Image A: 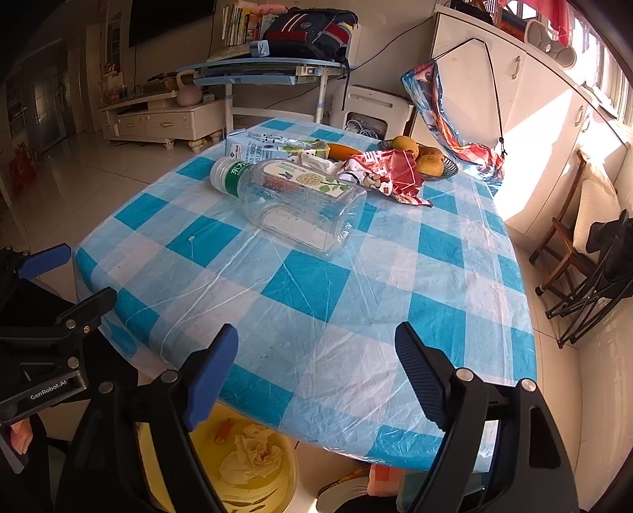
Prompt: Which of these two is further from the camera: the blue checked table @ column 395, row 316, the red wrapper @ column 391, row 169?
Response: red wrapper

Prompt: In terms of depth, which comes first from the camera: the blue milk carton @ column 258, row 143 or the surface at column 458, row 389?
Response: surface at column 458, row 389

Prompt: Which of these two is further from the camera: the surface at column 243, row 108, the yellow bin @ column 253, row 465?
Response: surface at column 243, row 108

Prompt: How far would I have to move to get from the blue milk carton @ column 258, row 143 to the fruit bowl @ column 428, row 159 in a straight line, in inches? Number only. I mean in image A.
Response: 10.4

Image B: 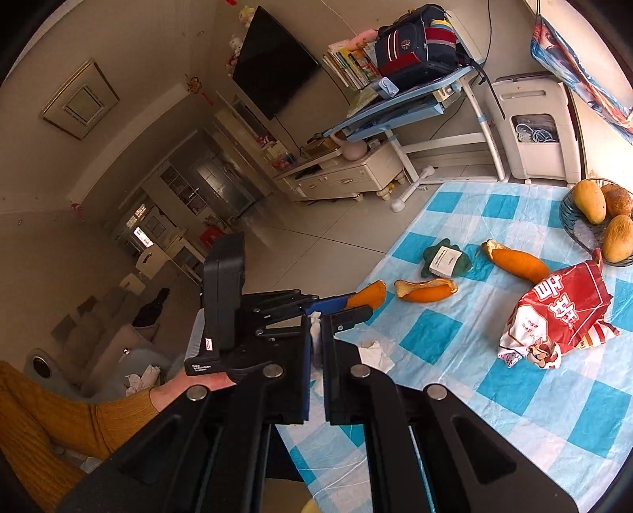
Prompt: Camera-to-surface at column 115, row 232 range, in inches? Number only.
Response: 146.7

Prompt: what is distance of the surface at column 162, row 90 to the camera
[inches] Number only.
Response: 81.3

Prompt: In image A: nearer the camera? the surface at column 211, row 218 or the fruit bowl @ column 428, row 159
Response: surface at column 211, row 218

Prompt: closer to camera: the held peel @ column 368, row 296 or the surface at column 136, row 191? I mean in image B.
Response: held peel @ column 368, row 296

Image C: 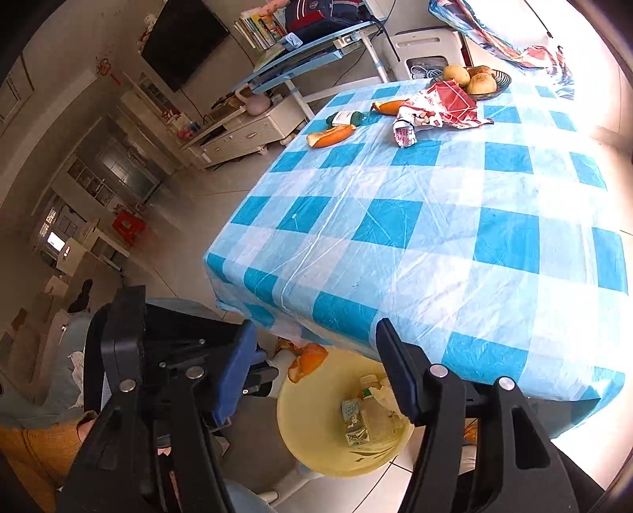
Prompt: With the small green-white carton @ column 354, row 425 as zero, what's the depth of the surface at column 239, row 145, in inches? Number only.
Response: 51.3

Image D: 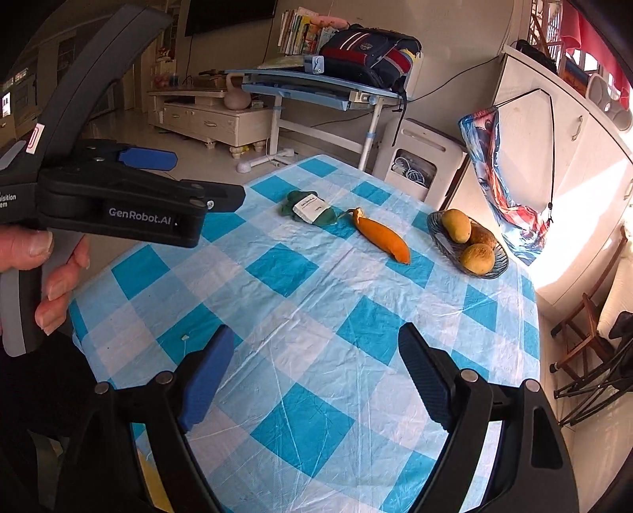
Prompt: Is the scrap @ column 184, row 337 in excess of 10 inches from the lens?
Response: no

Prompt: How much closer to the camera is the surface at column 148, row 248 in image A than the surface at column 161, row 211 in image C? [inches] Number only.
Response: 98.8

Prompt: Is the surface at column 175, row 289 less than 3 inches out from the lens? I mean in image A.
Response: no

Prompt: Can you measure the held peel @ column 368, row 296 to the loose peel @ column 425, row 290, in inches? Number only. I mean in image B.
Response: 3.3

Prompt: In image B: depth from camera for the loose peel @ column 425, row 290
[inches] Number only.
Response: 10.5

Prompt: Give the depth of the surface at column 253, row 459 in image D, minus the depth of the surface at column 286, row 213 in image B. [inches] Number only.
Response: -107.1

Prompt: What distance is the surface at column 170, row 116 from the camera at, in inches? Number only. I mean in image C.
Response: 83.8

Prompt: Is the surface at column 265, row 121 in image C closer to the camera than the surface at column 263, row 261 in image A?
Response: no

